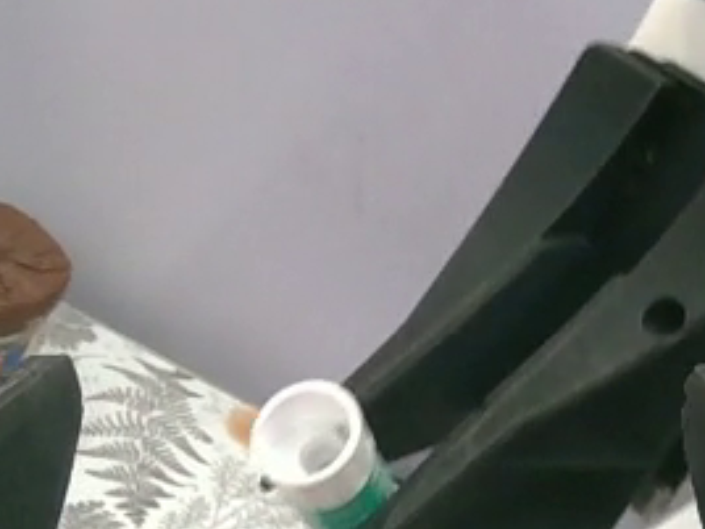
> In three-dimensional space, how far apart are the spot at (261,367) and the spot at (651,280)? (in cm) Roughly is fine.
64
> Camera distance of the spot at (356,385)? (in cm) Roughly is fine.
21
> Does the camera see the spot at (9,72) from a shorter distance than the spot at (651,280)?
no
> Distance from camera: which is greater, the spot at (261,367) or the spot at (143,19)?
spot at (261,367)
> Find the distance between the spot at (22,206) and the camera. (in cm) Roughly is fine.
82
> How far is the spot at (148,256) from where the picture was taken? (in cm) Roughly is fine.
82
